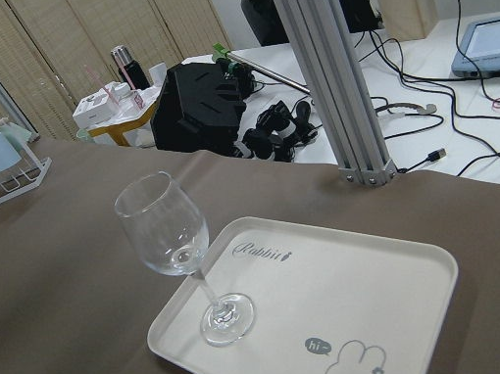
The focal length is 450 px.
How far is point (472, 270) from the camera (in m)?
0.441
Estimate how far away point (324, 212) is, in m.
0.599
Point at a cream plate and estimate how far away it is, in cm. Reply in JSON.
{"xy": [350, 297], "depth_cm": 47.7}
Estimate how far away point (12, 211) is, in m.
1.082
